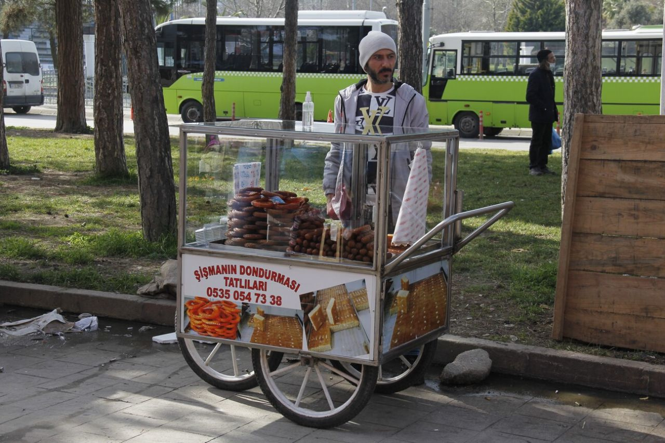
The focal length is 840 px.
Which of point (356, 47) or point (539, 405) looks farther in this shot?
point (356, 47)

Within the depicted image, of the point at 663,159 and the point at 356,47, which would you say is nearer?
the point at 663,159

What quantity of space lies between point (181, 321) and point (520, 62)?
68.0 ft

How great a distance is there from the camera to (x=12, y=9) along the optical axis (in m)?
31.6

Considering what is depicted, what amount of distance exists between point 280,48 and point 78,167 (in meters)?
12.8

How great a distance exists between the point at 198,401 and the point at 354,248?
4.32 ft

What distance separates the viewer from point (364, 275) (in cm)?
393

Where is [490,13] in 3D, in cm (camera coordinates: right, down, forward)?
(1431, -1884, 7575)

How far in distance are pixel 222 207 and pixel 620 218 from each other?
2.49 meters

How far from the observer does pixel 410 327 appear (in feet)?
13.9

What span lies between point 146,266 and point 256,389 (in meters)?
2.81

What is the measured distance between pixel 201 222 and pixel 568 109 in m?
4.89

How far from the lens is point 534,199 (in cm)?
1084

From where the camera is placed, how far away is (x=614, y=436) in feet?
13.6

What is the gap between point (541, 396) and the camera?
478cm

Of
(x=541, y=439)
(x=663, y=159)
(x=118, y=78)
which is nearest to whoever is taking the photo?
(x=541, y=439)

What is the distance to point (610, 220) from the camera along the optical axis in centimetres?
526

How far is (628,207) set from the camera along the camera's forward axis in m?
5.20

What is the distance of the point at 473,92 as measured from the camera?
23.9m

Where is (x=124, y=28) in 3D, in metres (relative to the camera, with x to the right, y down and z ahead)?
(-1.97, -1.83, 7.93)

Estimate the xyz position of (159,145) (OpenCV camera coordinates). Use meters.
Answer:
(-1.64, -0.72, 7.97)

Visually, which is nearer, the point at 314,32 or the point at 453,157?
the point at 453,157

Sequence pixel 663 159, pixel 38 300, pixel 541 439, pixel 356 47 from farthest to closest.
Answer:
pixel 356 47 > pixel 38 300 > pixel 663 159 > pixel 541 439
